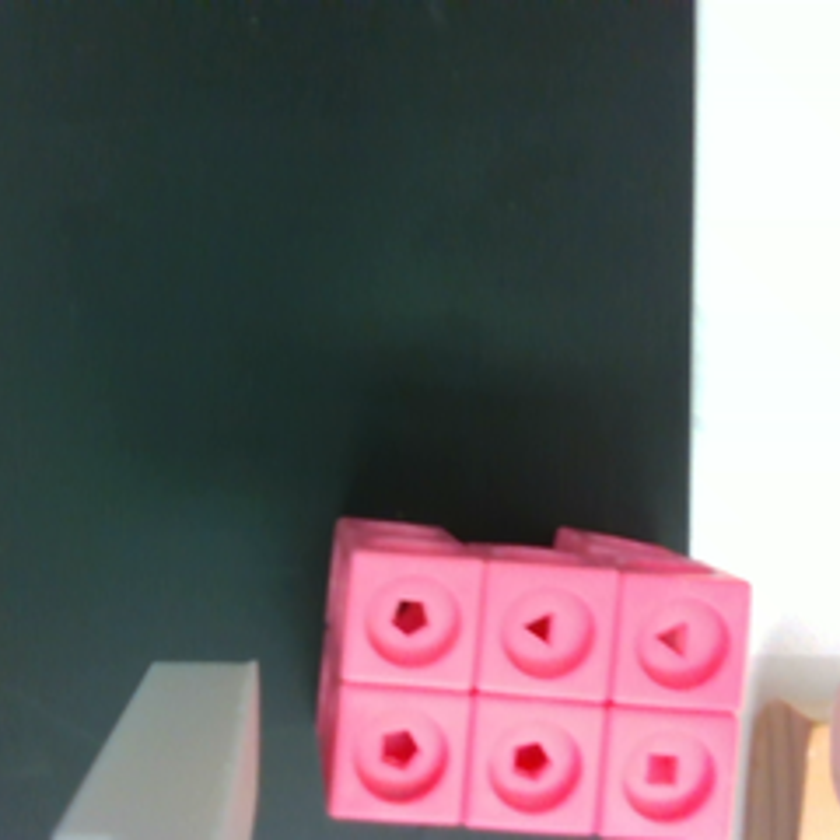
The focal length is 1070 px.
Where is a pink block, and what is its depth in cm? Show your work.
Position in the image: (537, 775)
Edges: (469, 762), (598, 771)
Size in pixels = √((598 − 469)² + (771 − 762)²) = 129 px
Physical size ≈ 1.9 cm
Depth = focal length × physical size / size in pixels = 1070 × 1.9 / 129 = 15.8 cm
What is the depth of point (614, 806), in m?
0.156
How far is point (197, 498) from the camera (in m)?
0.193
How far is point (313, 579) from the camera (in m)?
0.194
